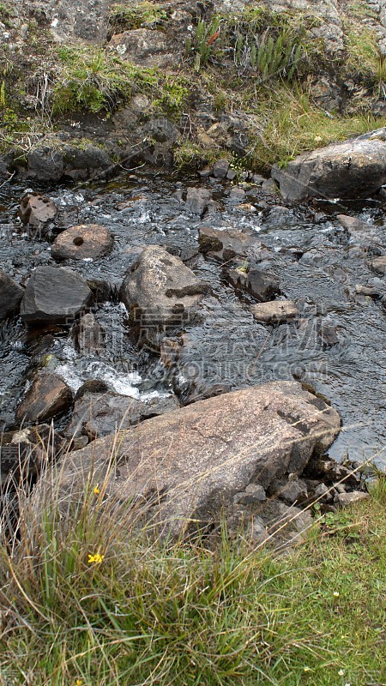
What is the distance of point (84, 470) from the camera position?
335cm

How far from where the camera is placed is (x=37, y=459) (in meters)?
3.81

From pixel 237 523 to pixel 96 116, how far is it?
23.2ft

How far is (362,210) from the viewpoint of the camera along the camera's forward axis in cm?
782

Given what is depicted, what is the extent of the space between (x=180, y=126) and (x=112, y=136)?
1089 mm

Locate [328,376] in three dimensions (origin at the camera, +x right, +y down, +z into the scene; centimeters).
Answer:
(119, 29, 509)

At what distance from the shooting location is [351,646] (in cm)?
262

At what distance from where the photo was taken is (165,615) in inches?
96.0

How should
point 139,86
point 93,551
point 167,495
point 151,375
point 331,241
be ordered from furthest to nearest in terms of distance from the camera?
point 139,86
point 331,241
point 151,375
point 167,495
point 93,551

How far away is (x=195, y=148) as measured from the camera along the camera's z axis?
877cm

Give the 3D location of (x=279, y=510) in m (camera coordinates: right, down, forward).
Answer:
(0.52, 1.02, 3.52)

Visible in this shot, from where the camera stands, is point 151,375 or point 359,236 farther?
point 359,236

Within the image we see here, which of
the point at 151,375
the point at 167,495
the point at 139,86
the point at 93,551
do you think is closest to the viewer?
the point at 93,551

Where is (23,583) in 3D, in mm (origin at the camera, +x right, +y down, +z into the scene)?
(-707, 1004, 2424)

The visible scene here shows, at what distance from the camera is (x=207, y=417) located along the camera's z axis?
155 inches

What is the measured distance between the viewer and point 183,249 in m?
6.74

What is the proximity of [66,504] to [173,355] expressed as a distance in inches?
101

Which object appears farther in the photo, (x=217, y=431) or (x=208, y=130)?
(x=208, y=130)

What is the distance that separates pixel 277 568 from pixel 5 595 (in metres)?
1.30

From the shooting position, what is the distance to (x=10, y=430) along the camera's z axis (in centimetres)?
449

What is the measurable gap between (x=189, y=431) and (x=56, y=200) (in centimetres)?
487

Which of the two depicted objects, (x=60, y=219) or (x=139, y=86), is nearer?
(x=60, y=219)

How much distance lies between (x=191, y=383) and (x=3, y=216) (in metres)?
3.70
